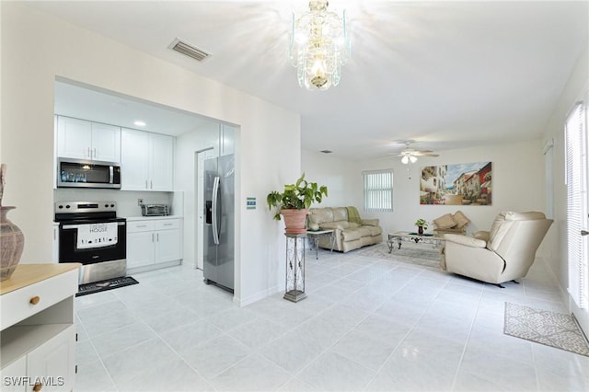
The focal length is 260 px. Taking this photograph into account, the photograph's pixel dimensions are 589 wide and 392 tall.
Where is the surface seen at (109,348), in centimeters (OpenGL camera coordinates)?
(-152, -126, -213)

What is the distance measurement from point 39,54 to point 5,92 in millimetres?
352

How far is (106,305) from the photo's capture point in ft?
9.89

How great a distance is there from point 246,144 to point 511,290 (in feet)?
13.1

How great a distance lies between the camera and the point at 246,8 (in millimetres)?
1683

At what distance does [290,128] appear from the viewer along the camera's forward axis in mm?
3615

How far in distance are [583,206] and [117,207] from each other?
609cm

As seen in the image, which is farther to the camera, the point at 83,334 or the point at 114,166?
the point at 114,166

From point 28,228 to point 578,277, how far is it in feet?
14.4

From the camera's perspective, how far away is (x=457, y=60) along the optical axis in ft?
7.61

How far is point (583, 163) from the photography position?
7.32 ft

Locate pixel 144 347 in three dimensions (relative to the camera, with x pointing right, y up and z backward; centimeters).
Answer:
(-124, -126, -215)

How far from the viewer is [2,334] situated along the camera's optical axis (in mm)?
1256

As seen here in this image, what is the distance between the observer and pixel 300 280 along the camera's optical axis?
3672mm

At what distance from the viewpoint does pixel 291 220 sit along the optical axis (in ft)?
10.3

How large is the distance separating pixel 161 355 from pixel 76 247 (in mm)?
2675

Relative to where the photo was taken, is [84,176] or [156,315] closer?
[156,315]

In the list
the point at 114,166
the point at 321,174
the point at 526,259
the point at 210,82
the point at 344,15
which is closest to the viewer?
the point at 344,15

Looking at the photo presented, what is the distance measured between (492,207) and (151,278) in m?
7.13

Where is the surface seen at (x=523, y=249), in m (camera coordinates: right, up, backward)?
(3.09, -0.73, -3.49)

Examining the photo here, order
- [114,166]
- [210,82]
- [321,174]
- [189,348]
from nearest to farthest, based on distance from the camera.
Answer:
1. [189,348]
2. [210,82]
3. [114,166]
4. [321,174]

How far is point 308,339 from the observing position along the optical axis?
7.41ft

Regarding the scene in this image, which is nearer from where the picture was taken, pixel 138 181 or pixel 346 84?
pixel 346 84
